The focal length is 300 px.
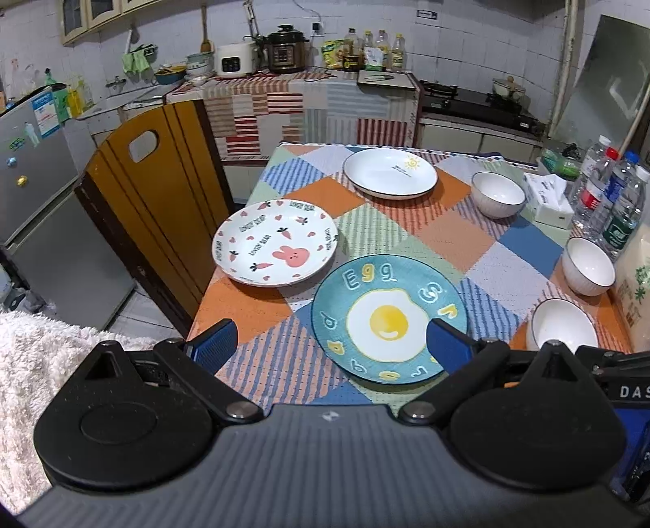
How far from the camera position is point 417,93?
1256 millimetres

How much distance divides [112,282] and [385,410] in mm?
1590

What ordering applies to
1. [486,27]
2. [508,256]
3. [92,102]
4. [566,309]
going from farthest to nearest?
1. [92,102]
2. [486,27]
3. [508,256]
4. [566,309]

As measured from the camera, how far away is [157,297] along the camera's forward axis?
0.553m

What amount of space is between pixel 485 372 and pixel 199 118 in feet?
2.506

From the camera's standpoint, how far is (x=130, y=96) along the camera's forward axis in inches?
60.60

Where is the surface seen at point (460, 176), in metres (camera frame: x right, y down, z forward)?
(0.315, -0.179, 0.663)

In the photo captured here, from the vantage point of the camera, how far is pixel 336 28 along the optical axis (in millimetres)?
1408

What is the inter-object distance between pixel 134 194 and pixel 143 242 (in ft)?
0.318

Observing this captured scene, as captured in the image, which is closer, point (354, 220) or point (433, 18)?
point (354, 220)

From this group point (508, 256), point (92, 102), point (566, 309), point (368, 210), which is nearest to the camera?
point (566, 309)

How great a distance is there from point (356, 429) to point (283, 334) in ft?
1.109

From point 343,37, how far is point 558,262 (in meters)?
1.642

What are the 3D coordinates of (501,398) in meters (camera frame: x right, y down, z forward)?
(0.041, 0.035, 0.057)

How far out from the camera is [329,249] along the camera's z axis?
458mm

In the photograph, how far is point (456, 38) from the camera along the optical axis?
1350mm

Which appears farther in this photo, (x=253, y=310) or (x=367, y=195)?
(x=367, y=195)

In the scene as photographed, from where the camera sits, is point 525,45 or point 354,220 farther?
point 525,45

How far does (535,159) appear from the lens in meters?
1.357

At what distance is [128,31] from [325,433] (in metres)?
2.467

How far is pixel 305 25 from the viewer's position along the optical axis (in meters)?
1.406

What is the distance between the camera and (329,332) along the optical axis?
1.194 ft

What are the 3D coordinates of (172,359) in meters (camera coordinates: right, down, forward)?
(-0.048, 0.033, 0.079)
